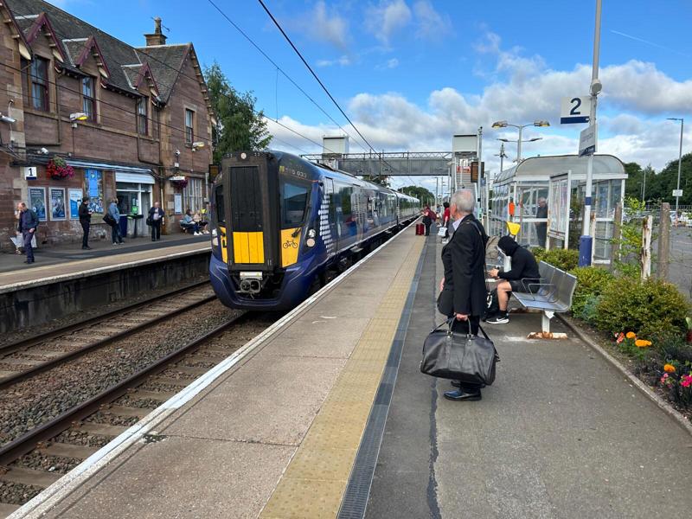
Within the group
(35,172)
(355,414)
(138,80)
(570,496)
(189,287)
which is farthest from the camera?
(138,80)

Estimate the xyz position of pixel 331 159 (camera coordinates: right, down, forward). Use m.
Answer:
(-1.34, -9.38, 48.41)

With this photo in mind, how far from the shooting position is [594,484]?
3172mm

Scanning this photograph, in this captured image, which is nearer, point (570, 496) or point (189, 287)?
point (570, 496)

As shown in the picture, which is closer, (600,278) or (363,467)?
(363,467)

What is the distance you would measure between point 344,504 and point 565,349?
4001 millimetres

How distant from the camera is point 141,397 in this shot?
601 centimetres

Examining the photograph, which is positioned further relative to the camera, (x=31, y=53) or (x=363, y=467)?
(x=31, y=53)

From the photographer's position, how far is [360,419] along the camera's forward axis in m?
4.05

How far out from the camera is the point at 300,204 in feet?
29.8

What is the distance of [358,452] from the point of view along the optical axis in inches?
139

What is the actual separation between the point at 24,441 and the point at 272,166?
5291 millimetres

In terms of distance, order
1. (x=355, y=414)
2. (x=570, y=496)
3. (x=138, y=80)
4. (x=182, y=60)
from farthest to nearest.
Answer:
(x=182, y=60), (x=138, y=80), (x=355, y=414), (x=570, y=496)

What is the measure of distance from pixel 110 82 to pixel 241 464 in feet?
71.2

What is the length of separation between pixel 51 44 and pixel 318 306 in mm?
15982

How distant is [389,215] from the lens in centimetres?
2728

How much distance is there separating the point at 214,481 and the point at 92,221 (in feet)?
64.1

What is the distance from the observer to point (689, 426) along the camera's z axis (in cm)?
379

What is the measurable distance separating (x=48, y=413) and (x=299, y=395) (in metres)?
3.05

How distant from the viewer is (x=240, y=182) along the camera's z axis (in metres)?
8.56

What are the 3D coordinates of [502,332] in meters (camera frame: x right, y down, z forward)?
(2.06, 0.96, 6.79)

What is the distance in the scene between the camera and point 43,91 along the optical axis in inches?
711

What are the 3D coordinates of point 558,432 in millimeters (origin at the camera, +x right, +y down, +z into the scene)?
(1603, 1309, 3891)
